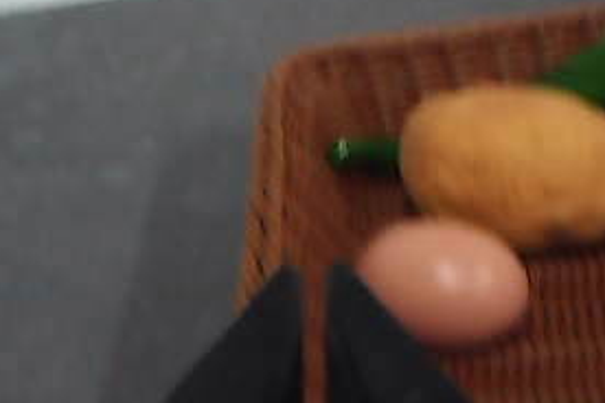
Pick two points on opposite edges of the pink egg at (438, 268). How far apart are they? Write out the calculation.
Physical size ≈ 5.1 cm
Opposite edges: (394, 224), (504, 334)
Apparent size = √((504 − 394)² + (334 − 224)²) = 156 px
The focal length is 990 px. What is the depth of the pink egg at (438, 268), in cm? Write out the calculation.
Distance = focal length × physical size ÷ apparent size = 990 × 5.1 ÷ 156 = 32.4 cm
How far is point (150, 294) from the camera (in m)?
0.42
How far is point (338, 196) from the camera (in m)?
0.42
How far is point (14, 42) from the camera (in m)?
0.70
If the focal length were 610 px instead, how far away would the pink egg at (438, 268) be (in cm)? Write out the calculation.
Distance = focal length × physical size ÷ apparent size = 610 × 5.1 ÷ 156 = 19.9 cm
